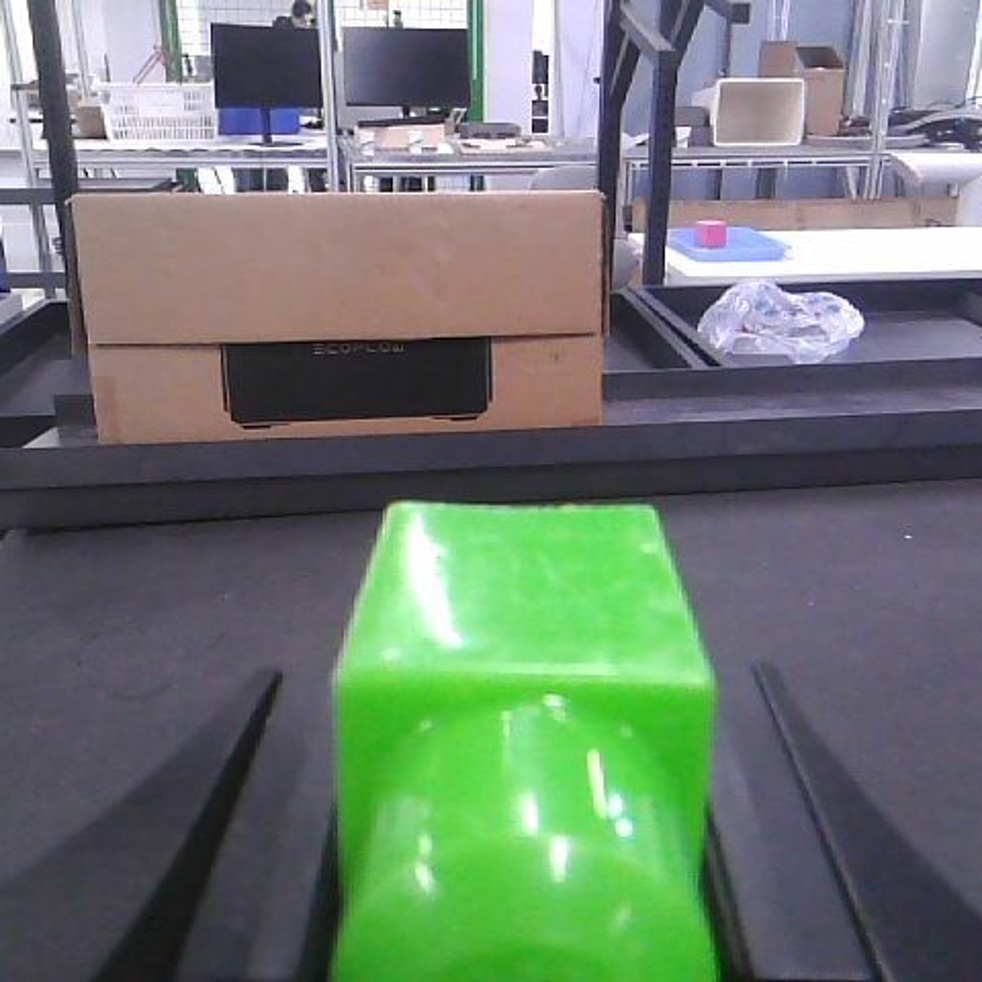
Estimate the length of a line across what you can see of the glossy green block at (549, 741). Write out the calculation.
Actual size ≈ 3.3 cm
Endpoints: (336, 741), (710, 741)
Size in the image = 710 - 336 = 374 px
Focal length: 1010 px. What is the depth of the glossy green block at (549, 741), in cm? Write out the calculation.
Depth = focal length · actual size / size in the image = 1010 · 3.3 / 374 = 8.9 cm
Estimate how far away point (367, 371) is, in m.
0.891
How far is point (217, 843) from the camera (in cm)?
8.4
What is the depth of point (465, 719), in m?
0.086
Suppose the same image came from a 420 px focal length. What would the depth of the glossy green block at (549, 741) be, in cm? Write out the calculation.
Depth = focal length · actual size / size in the image = 420 · 3.3 / 374 = 3.7 cm
